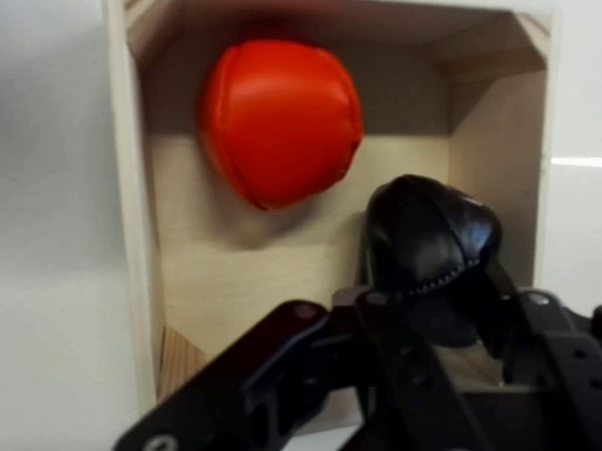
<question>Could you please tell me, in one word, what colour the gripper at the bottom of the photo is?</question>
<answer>Black</answer>
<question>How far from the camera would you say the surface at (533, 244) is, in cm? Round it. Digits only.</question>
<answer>16</answer>
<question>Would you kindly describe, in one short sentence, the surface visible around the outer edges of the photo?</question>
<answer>It is a plain, pale whitish-grey surface.</answer>
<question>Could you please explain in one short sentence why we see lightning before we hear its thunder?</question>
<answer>Light travels much faster through air than sound does.</answer>
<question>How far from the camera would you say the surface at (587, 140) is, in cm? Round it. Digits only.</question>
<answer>23</answer>
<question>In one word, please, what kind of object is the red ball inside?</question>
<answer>Box</answer>
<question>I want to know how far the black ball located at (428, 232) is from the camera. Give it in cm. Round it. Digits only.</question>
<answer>15</answer>
